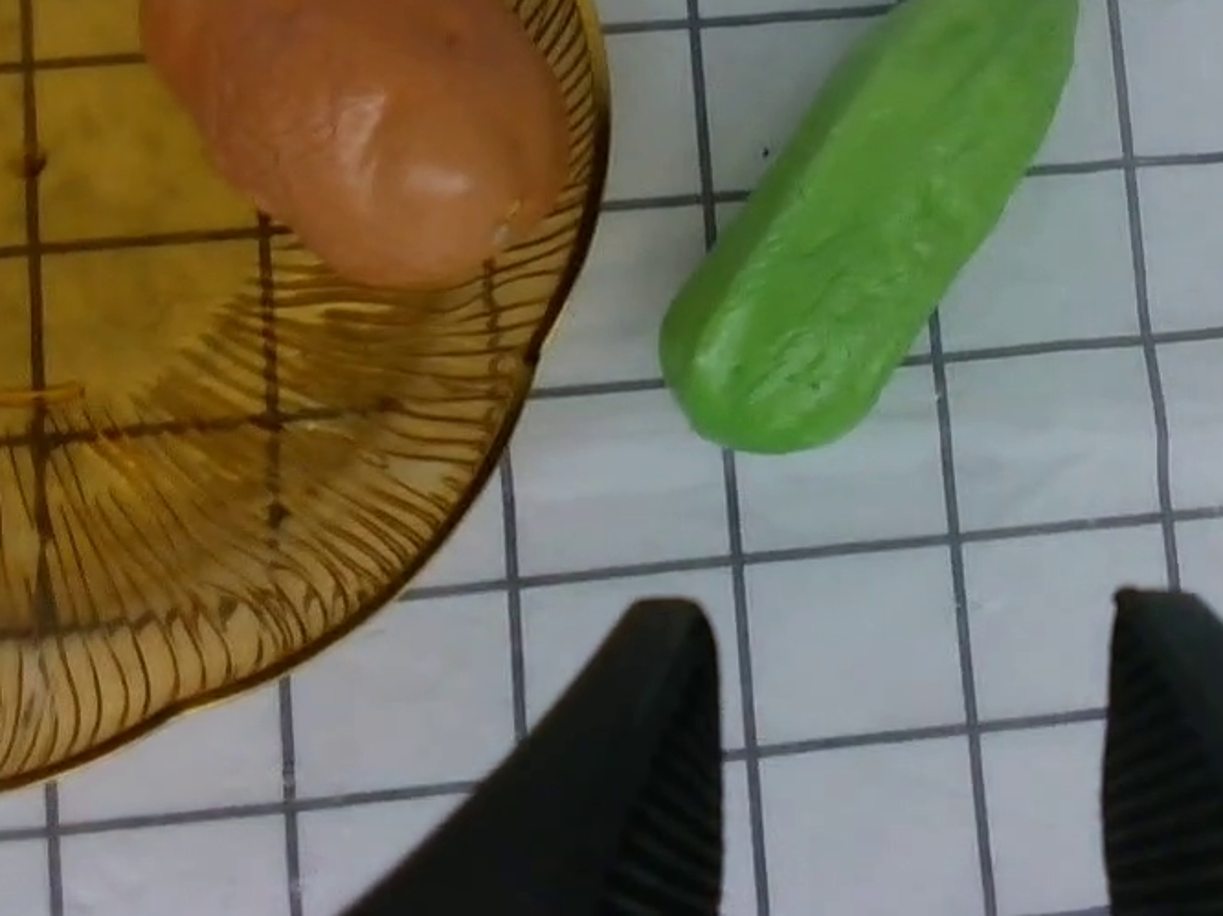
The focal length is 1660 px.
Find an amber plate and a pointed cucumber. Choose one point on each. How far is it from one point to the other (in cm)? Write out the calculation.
Amber plate: pixel (68, 454), depth ≈ 35.1 cm
Pointed cucumber: pixel (796, 316), depth ≈ 32.5 cm
Offset in the image plane ≈ 15.6 cm
Depth offset = 35.1 - 32.5 = 2.6 cm
Distance = √(offset in the image plane² + depth offset²) = √(15.6² + 2.6²) = 15.8 cm
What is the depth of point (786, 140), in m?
0.374
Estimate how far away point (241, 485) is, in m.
0.353
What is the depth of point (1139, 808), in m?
0.106
